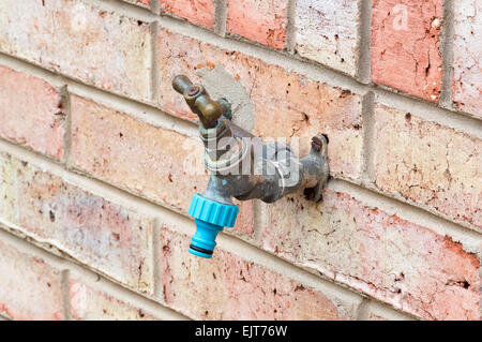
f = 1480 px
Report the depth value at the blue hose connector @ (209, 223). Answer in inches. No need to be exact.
I'd say 46 in.
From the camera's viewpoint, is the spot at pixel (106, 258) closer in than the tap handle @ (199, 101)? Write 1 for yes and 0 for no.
0
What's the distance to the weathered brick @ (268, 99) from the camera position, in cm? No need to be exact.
Its depth is about 126 cm.
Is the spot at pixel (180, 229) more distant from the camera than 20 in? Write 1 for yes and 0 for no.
1
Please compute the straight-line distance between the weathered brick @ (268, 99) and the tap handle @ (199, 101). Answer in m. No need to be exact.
The distance is about 0.16 m.
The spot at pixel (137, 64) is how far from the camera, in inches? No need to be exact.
53 in from the camera.
